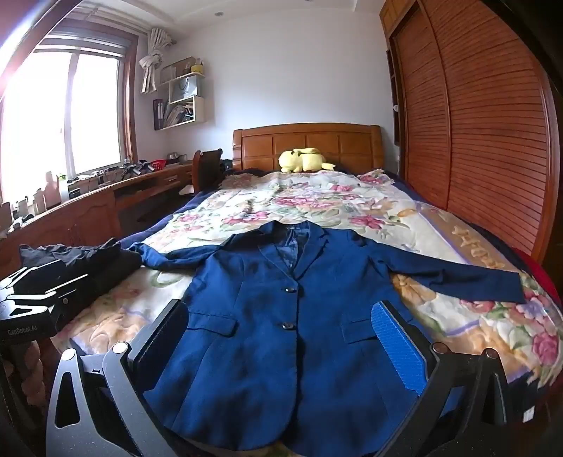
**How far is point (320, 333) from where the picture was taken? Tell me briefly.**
The distance from the camera to point (320, 333) is 0.308 metres.

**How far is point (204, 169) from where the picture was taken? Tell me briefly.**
The distance from the camera to point (204, 169) is 1.547 metres.

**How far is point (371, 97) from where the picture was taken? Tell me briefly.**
The distance from the camera to point (371, 97) is 1.588 metres.

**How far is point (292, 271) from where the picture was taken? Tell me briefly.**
The distance from the camera to point (292, 271) is 0.481 metres.

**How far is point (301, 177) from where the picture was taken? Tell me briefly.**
The distance from the camera to point (301, 177) is 1.521 metres.

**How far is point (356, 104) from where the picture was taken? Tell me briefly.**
The distance from the camera to point (356, 104) is 1.658 metres.

